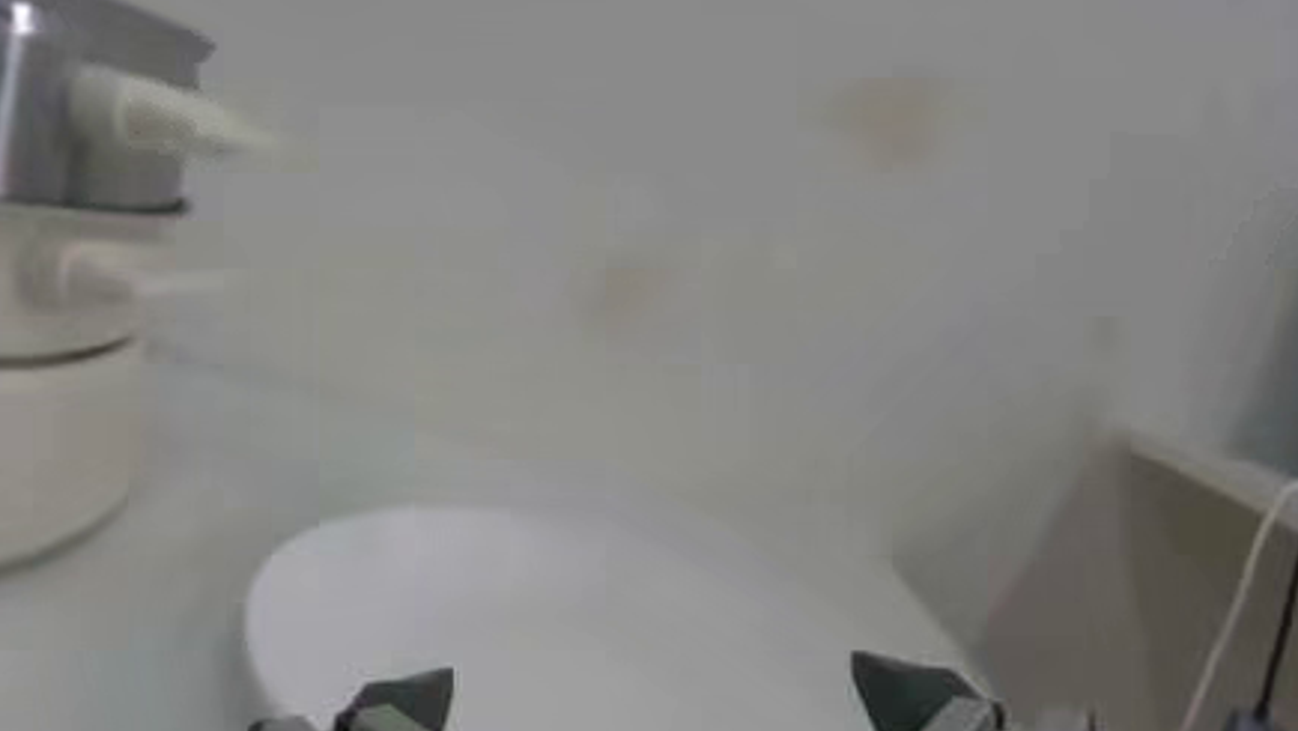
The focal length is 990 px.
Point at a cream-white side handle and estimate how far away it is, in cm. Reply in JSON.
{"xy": [132, 114], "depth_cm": 33.8}
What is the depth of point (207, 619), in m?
0.406
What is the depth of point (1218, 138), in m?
0.712
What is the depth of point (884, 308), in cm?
73.5
